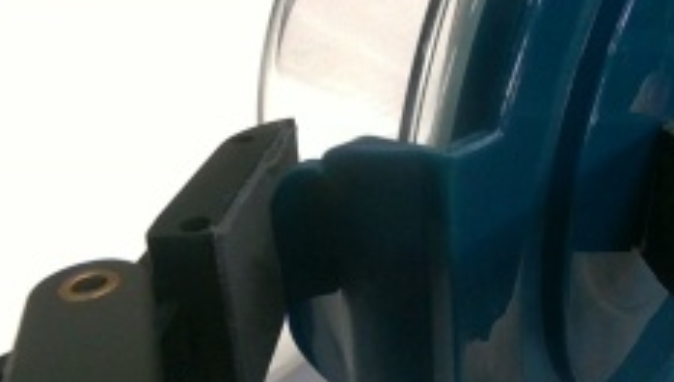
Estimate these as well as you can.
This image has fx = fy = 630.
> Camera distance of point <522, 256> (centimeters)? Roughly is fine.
Somewhere near 9 cm.
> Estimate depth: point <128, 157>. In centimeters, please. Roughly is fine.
That's 41 cm.
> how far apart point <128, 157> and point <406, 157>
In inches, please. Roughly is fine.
Straight line: 14 in.
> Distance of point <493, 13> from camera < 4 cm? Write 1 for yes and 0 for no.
0
